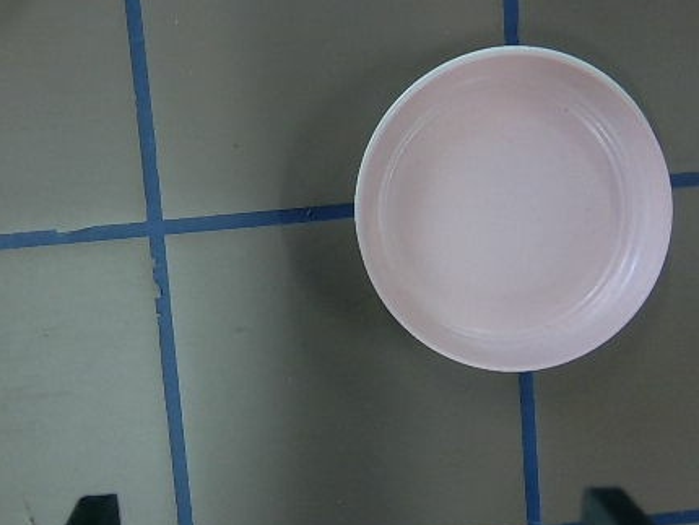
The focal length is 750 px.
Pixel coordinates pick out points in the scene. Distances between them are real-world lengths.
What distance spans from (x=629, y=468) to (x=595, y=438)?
1.37 inches

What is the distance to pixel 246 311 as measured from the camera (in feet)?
1.663

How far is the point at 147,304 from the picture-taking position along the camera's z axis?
49.9 centimetres

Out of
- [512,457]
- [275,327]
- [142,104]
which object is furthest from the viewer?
[512,457]

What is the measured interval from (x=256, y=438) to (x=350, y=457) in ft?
0.220

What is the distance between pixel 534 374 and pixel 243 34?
0.999 feet

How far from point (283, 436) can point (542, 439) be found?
0.181 meters

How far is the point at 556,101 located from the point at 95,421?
37.5 centimetres

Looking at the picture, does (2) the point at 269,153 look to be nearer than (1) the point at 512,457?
Yes

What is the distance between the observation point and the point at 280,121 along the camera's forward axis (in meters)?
0.491

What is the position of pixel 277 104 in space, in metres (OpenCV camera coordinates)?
(-0.048, -0.104, 0.489)

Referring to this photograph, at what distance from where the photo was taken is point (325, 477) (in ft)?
1.742

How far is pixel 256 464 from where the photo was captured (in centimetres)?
52.4

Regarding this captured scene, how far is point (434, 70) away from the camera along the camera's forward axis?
470 millimetres

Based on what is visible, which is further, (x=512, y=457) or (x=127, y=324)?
(x=512, y=457)

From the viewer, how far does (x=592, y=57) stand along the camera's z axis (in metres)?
0.508

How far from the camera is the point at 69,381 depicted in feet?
1.640

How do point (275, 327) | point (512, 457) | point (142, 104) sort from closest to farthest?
point (142, 104) < point (275, 327) < point (512, 457)

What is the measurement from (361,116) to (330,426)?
0.214 metres

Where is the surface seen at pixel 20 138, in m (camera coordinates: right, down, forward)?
(-0.214, -0.080, 0.473)

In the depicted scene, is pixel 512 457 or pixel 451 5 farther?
pixel 512 457

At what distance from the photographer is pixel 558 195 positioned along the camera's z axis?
0.514 meters

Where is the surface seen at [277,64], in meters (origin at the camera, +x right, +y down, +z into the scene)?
(-0.047, -0.130, 0.485)
